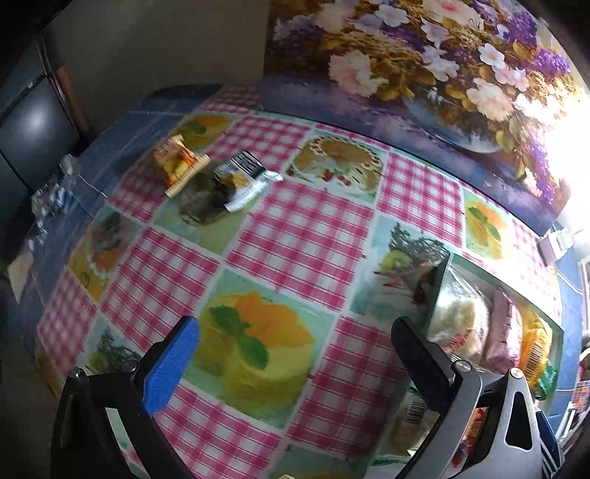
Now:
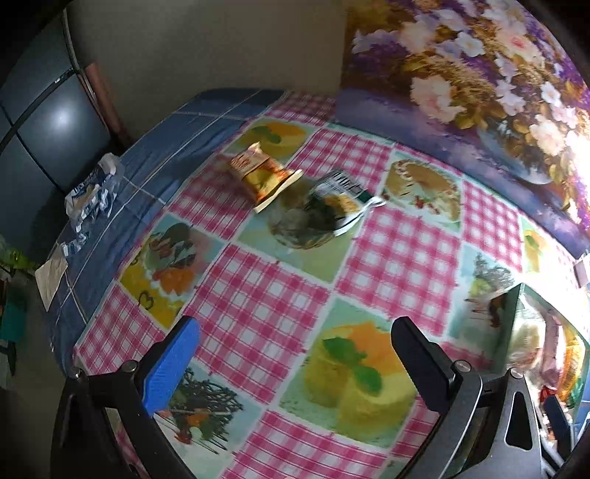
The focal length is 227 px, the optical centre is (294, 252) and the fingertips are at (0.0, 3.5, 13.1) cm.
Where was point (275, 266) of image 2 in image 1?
[177, 242]
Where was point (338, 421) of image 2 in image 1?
[225, 391]
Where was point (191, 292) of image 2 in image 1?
[115, 269]
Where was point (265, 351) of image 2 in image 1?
[162, 317]
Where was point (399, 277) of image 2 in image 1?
[292, 248]
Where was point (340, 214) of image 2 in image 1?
[232, 190]
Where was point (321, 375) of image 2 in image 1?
[207, 342]
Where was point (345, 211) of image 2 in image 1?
[236, 186]
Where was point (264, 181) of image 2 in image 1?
[175, 168]
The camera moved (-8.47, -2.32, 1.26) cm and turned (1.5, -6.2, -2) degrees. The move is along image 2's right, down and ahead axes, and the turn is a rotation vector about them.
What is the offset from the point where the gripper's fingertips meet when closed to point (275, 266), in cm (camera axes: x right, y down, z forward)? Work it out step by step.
Match in image 1: (177, 242)
Lens distortion: too large to triangulate
Estimated depth ≈ 22.8 cm
Right of the camera = (x - centre x) * depth / focal length = (275 - 294) * 22.8 / 227 = -1.9 cm
Down from the camera = (y - centre y) * depth / focal length = (266 - 252) * 22.8 / 227 = 1.4 cm
Offset = (right, down, depth) - fingertips = (-1.9, 1.4, 22.8) - (0.0, 3.5, 13.1) = (-1.9, -2.1, 9.7) cm
Would closing now pinch that exact spot? no
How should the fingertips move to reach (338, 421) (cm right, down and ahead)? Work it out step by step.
Match in image 1: (225, 391)
Lens distortion: too large to triangulate
Estimated depth ≈ 15.4 cm
Right of the camera ≈ 3.8 cm
Down from the camera ≈ 14.7 cm
Offset = (right, down, depth) - fingertips = (3.8, 14.7, 15.4) - (0.0, 3.5, 13.1) = (3.8, 11.2, 2.3) cm
Would closing now pinch that exact spot? no
